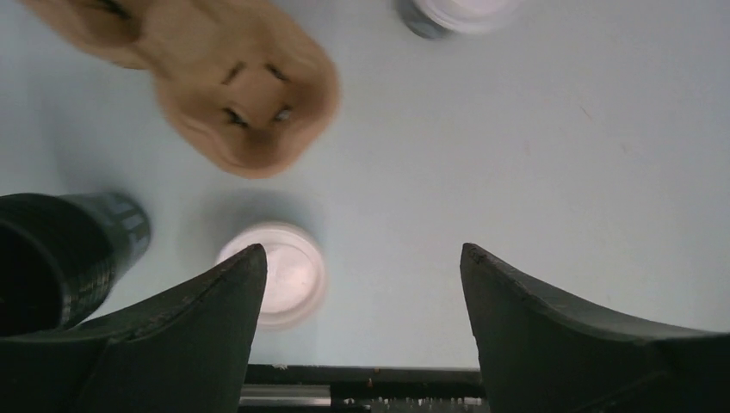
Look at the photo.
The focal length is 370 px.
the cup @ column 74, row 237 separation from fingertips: 17.5 centimeters
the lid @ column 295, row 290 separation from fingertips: 19.2 centimeters
